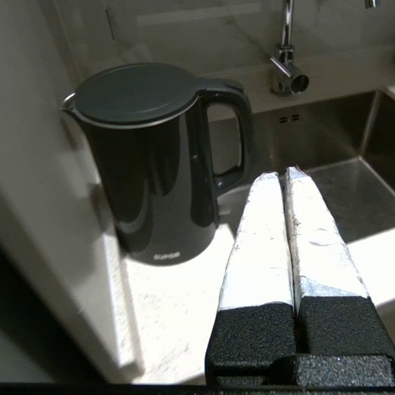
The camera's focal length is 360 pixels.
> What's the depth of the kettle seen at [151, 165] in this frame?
392 mm
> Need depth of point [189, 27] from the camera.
743 mm
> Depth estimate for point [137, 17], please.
708 mm
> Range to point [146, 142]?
371 mm
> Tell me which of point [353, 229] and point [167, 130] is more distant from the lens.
point [353, 229]
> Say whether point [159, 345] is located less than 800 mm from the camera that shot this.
yes
